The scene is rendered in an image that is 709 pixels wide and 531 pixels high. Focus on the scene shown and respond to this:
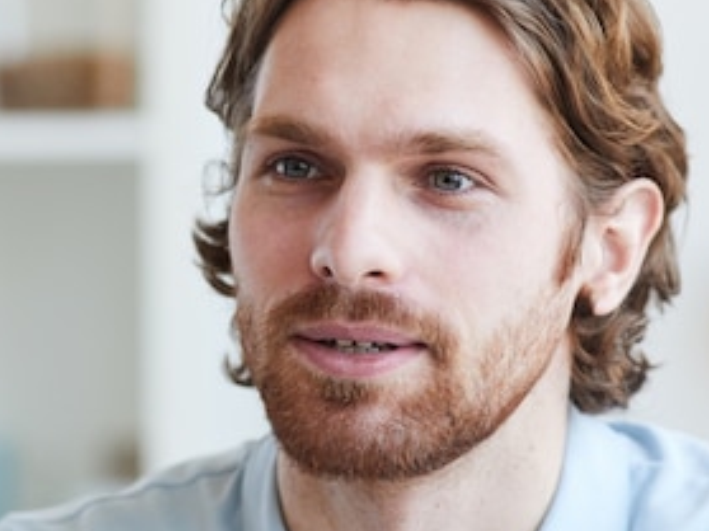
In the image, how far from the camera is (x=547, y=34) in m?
1.49

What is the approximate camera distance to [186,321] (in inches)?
103

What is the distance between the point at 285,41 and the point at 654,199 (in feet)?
1.06

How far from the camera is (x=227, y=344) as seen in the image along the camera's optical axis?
2592 millimetres

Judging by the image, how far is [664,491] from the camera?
150cm

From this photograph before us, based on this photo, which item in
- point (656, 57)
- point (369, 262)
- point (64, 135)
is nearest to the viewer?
point (369, 262)

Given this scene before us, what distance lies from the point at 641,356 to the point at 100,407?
1.32 meters

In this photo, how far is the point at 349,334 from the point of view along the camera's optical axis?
1.39 metres

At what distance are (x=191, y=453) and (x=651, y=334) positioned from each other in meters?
0.59

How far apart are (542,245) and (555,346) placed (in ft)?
0.26

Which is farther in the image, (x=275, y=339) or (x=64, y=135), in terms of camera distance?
(x=64, y=135)

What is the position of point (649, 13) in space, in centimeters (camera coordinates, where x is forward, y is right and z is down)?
(162, 22, -19)

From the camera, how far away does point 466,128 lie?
1.44 m

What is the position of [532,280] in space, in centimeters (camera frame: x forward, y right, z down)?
(147, 12, 1)

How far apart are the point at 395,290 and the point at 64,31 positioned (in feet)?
4.72

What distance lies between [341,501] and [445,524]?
7 centimetres

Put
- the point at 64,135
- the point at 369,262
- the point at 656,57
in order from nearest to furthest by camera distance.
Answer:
the point at 369,262 → the point at 656,57 → the point at 64,135

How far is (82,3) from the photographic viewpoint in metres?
2.72

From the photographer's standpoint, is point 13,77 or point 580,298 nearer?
point 580,298

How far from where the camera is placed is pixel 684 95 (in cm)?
269

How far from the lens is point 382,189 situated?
1423mm

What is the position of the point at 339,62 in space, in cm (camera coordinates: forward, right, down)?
(145, -1, -14)

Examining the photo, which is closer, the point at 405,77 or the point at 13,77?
the point at 405,77
